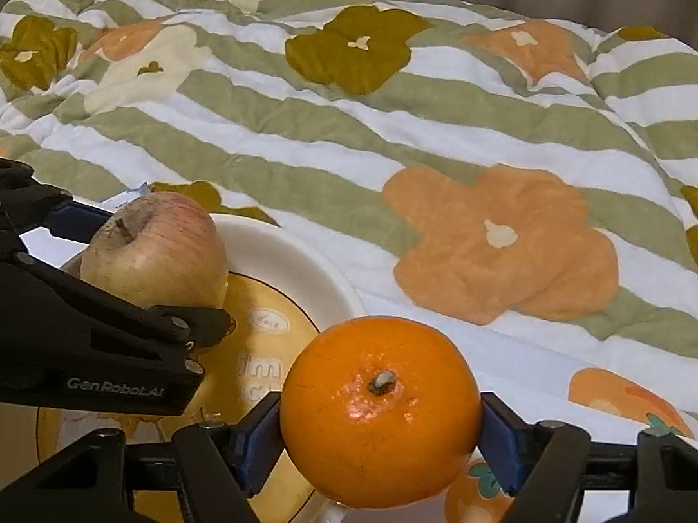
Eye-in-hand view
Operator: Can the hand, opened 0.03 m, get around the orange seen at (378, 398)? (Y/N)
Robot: N.
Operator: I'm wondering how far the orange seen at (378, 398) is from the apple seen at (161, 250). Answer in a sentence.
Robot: It's about 0.126 m.
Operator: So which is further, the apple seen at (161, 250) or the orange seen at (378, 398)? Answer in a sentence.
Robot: The apple lies farther out.
